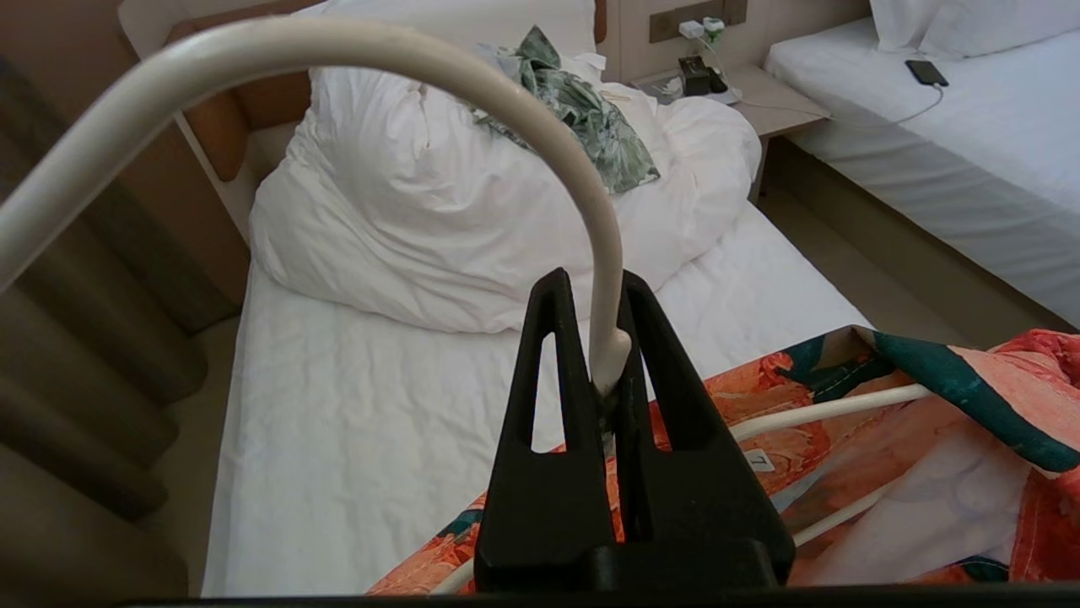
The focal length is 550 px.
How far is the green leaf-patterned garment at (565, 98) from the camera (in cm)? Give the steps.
Physical size ≈ 36.1 cm
Edges: (518, 47), (643, 182)
Size in the image = √((643 − 518)² + (182 − 47)²) = 184 px
Distance from the camera = focal length × physical size ÷ size in the image = 550 × 36.1 ÷ 184 = 107.9 cm
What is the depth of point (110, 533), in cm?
117.3
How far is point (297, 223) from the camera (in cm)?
111.9
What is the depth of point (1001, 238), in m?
1.333
